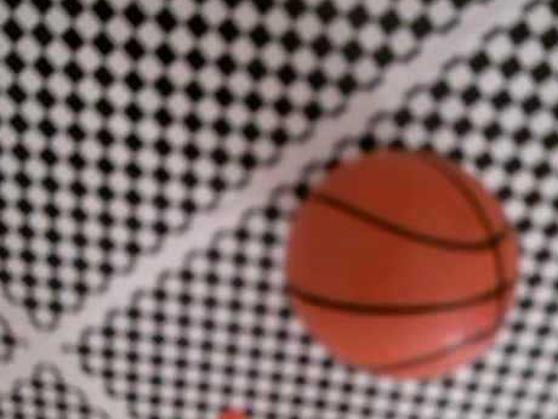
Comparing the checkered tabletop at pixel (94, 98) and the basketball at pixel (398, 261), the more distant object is the checkered tabletop.
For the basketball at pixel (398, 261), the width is 5.1 cm.
